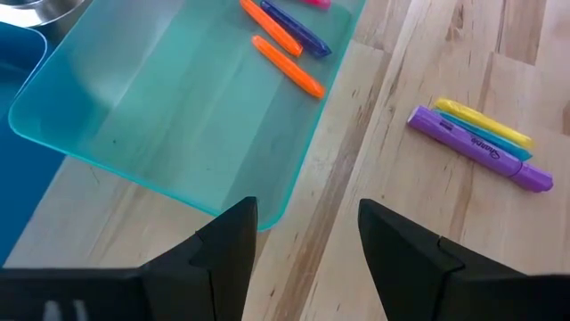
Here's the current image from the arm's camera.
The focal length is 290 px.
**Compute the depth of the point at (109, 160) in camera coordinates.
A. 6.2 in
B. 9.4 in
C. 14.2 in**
B

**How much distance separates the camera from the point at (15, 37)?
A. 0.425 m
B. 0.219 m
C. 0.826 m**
B

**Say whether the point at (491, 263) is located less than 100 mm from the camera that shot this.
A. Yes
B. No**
A

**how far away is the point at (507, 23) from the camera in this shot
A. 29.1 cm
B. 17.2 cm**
A

